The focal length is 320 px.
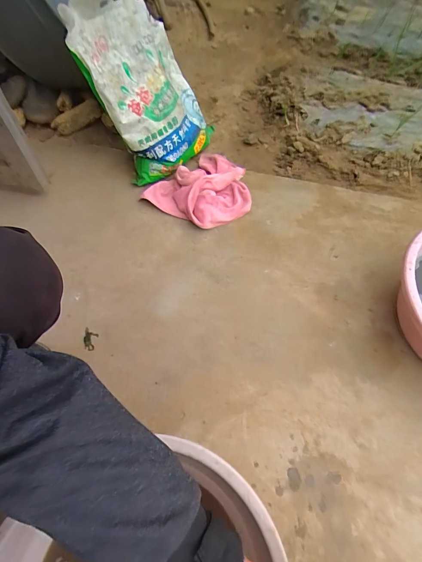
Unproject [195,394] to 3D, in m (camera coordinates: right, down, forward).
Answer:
(-0.030, 0.217, 0.616)

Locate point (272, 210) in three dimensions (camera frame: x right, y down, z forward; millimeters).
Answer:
(159, -183, 835)

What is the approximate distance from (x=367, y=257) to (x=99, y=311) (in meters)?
0.630

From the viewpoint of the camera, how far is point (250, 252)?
0.768 metres

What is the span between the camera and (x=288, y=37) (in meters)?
1.247

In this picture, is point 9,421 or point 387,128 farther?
point 387,128

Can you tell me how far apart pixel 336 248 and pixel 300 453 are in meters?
0.461

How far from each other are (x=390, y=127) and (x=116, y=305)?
39.42 inches

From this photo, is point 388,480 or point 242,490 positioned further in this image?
point 388,480

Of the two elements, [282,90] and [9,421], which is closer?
[9,421]

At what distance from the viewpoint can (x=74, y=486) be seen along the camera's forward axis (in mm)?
249

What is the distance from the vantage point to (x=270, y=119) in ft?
3.225

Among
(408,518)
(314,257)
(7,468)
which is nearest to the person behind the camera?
(7,468)

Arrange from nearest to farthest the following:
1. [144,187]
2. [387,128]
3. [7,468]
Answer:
1. [7,468]
2. [144,187]
3. [387,128]

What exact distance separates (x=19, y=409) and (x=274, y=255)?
2.019 ft

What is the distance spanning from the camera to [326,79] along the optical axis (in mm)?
1055

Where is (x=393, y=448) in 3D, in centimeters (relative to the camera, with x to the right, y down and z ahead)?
(32.9, 30.2, 58.0)

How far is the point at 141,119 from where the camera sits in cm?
77.9

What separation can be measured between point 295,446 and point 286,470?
43 millimetres

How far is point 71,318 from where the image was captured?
68.2cm

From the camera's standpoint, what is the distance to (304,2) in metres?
1.221

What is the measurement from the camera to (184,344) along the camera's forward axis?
2.169ft

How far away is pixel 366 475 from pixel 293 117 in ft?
3.106
